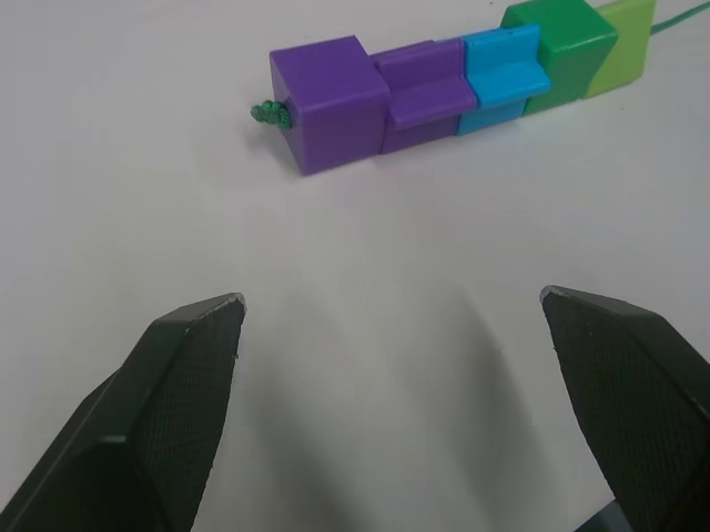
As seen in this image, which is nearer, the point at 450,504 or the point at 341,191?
the point at 450,504

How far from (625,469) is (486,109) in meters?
0.125

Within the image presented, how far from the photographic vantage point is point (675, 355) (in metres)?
0.065

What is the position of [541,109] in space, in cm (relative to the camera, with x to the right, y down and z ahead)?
(7.8, -6.5, 18.1)

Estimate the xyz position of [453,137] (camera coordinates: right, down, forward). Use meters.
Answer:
(0.039, -0.051, 0.174)

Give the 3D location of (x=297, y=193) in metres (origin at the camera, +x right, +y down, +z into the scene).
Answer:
(-0.020, -0.025, 0.155)

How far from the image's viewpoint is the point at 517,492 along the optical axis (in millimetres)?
110

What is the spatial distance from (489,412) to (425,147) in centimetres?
10.0

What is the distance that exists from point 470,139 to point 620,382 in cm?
12.5

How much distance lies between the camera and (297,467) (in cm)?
11.1

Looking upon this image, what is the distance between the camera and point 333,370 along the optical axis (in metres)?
0.123

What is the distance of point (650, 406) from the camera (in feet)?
0.212

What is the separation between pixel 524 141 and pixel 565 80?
2.8 centimetres

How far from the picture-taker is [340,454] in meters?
0.113

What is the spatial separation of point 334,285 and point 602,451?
3.25 inches

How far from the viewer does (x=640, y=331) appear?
0.230 feet

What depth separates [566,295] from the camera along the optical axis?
0.303 ft

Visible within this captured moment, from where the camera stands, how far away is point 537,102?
0.176 m

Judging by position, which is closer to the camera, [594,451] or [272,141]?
[594,451]

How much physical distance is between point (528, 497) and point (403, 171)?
111 mm

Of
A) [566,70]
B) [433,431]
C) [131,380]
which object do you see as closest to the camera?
[131,380]

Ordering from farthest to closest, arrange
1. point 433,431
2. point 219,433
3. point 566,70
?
point 566,70
point 433,431
point 219,433
